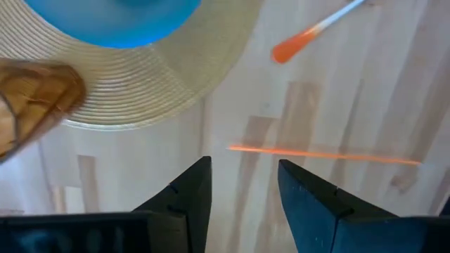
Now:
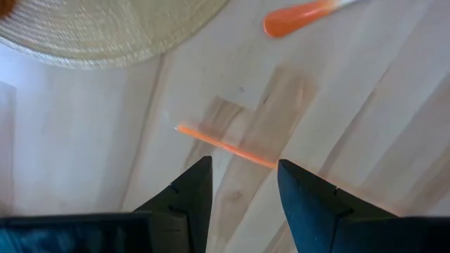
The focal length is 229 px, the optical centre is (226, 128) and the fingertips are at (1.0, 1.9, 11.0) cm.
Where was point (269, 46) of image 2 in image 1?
[279, 70]
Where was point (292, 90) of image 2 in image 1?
[303, 95]
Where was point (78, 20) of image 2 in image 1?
[135, 93]
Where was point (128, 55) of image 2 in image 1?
[178, 106]
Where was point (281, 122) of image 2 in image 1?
[302, 120]
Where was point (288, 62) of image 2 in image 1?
[296, 76]
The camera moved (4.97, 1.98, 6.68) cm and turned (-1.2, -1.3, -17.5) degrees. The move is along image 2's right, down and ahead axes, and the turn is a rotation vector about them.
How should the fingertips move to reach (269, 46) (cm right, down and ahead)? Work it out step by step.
Match in image 1: (279, 70)
Lens distortion: small
Without the rotation = (279, 70) rotated by (1.2, 1.3, 17.5) degrees = (301, 84)
Shift in y = 84 - 46 = 38 px
Pixels from centre = 84 - 128 = -44 px
Depth = (focal length · move down - pixels from centre · move ahead) / shift = (229 · 1.98 - (-44) · 6.68) / 38 = (453.42 - (-293.92)) / 38 = 747.34 / 38 = 19.7 cm
Right of the camera = (x - centre x) · depth / focal length = (269 - 226) · 19.7 / 229 = 3.7 cm
Down from the camera = (y - centre y) · depth / focal length = (46 - 128) · 19.7 / 229 = -7.1 cm
From the fingertips = (right, down, depth) - fingertips = (3.7, -7.1, 19.7) - (1.0, 1.9, 11.0) = (2.7, -9.0, 8.7) cm
Is that point where the fingertips would close? no
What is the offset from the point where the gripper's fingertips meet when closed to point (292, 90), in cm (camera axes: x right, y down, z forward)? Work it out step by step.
Match in image 1: (303, 95)
Lens distortion: small
Without the rotation = (303, 95) rotated by (1.2, 1.3, 17.5) degrees = (316, 116)
Shift in y = 116 - 90 = 26 px
Pixels from centre = 116 - 128 = -12 px
Depth = (focal length · move down - pixels from centre · move ahead) / shift = (229 · 1.98 - (-12) · 6.68) / 26 = (453.42 - (-80.16)) / 26 = 533.58 / 26 = 20.5 cm
Right of the camera = (x - centre x) · depth / focal length = (292 - 226) · 20.5 / 229 = 5.9 cm
Down from the camera = (y - centre y) · depth / focal length = (90 - 128) · 20.5 / 229 = -3.4 cm
From the fingertips = (right, down, depth) - fingertips = (5.9, -3.4, 20.5) - (1.0, 1.9, 11.0) = (4.9, -5.3, 9.5) cm
Is that point where the fingertips would close? no
